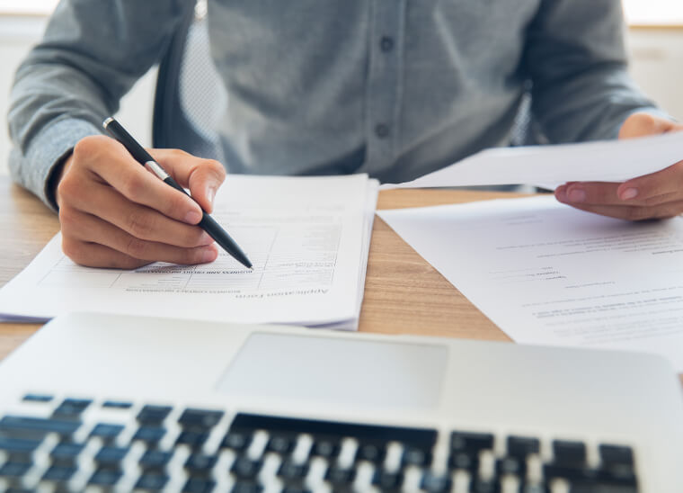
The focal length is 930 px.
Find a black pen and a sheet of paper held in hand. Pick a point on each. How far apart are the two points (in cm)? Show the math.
Black pen: at (172, 183), depth ≈ 63.2 cm
Sheet of paper held in hand: at (559, 165), depth ≈ 60.4 cm
Offset in the image plane ≈ 25.6 cm
Depth offset = 63.2 - 60.4 = 2.8 cm
Distance = √(offset in the image plane² + depth offset²) = √(25.6² + 2.8²) = 25.8 cm
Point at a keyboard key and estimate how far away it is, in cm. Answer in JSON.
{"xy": [199, 419], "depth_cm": 45.3}
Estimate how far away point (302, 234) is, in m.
0.670
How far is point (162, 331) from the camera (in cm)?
53.4
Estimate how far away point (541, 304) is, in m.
0.577
